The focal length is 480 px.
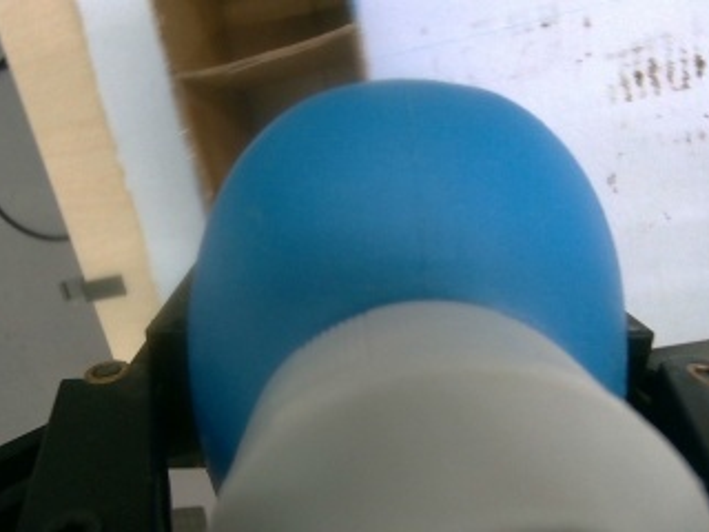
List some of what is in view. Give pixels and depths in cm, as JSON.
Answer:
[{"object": "bottle", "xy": [410, 242], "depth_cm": 7.6}]

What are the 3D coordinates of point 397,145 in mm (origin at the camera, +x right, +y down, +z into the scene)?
(7, -20, 82)

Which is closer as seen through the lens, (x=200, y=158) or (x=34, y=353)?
(x=200, y=158)

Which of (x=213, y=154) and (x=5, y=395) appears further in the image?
(x=5, y=395)

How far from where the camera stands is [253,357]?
79 mm

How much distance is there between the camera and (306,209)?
0.08 meters

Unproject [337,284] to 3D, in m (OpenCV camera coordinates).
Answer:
(-0.003, 0.003, 0.077)

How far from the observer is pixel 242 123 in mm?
361

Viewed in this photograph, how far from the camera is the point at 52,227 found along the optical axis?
115.1cm

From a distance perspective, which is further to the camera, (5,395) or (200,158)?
(5,395)

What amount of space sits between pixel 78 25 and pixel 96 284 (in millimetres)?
239

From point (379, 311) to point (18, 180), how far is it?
135.4 cm

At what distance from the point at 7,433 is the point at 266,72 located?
152.1 centimetres

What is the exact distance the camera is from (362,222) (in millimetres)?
77

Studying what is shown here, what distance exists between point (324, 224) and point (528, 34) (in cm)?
38.1

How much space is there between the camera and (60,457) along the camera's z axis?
63 millimetres

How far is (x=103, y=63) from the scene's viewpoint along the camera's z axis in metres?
0.41

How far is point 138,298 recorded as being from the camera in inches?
18.46
